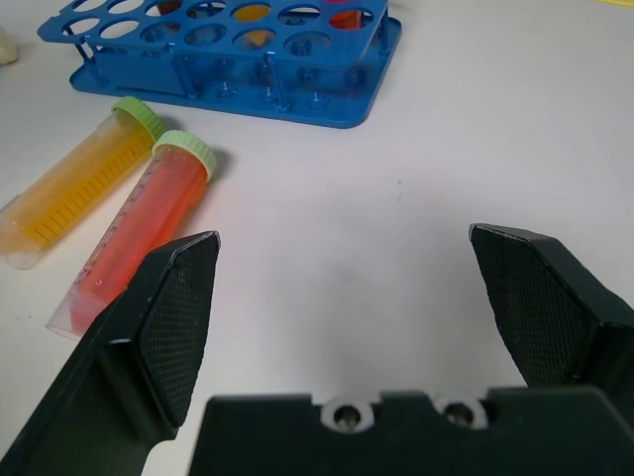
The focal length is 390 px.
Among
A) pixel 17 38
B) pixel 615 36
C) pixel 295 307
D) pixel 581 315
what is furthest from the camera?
pixel 17 38

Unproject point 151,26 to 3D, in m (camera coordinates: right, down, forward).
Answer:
(-0.113, -0.146, 0.268)

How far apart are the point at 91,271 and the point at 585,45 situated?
342mm

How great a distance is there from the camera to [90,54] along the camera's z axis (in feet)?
1.05

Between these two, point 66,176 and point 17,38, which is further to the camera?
point 17,38

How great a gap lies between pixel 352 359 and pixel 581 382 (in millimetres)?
110

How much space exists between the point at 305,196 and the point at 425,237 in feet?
0.23

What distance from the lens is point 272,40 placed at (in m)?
0.24

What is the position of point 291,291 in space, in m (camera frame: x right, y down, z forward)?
(-0.011, 0.026, 0.189)

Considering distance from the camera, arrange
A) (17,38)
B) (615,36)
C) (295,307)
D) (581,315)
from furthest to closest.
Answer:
(17,38) > (615,36) > (295,307) > (581,315)

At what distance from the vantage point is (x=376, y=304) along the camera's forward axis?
18.1cm

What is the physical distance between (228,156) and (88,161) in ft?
0.26

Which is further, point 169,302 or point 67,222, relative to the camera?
point 67,222

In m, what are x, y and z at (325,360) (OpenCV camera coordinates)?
(0.005, 0.053, 0.168)

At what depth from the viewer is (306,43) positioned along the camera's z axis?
0.770 feet

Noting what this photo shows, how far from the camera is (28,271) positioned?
0.704 ft

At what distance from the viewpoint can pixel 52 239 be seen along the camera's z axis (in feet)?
0.71

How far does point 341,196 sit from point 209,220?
0.248 ft

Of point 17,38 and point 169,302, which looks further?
point 17,38

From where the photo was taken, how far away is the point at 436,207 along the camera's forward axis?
20.8 cm

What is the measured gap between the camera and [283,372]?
16.7 centimetres

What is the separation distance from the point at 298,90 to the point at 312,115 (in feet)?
0.09

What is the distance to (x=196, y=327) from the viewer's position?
8.2 centimetres
